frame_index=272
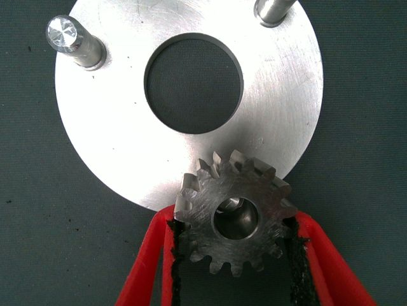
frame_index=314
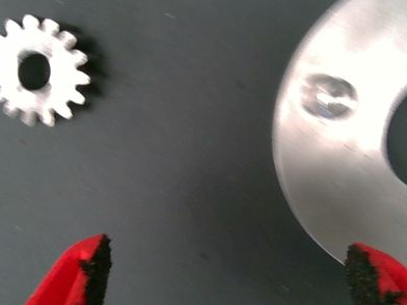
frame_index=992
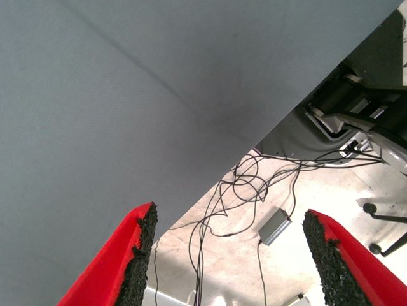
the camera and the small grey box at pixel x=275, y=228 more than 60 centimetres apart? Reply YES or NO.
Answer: YES
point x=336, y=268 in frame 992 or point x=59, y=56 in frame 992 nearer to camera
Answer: point x=336, y=268 in frame 992
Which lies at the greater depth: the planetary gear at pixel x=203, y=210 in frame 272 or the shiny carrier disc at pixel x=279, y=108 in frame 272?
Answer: the shiny carrier disc
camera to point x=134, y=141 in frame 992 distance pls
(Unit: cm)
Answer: 23.6 centimetres
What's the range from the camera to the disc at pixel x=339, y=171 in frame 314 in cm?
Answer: 16.9 centimetres
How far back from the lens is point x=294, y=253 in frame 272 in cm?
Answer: 8.0 centimetres
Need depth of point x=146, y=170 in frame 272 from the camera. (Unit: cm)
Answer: 12.7 centimetres
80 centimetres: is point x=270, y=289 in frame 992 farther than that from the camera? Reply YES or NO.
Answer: YES
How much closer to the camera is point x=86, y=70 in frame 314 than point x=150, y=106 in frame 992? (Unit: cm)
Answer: 5.1 centimetres
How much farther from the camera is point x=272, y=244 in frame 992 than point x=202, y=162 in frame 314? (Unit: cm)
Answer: 140.1 centimetres
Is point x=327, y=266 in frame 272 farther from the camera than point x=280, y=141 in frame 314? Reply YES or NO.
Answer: NO
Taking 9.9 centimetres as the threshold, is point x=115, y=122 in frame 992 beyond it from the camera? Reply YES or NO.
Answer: YES
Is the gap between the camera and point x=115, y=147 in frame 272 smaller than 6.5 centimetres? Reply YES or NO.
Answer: NO
